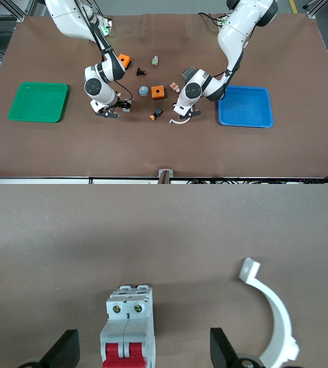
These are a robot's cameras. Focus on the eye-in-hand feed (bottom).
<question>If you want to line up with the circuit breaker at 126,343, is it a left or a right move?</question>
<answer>Left.</answer>
